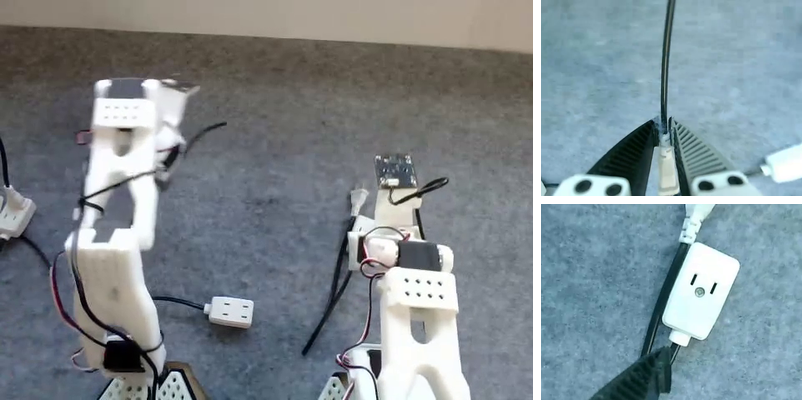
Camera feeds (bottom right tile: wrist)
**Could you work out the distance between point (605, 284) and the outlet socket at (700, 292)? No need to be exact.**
about 6 cm

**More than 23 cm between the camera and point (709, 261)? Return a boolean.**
false

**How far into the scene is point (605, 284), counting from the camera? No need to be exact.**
about 18 cm

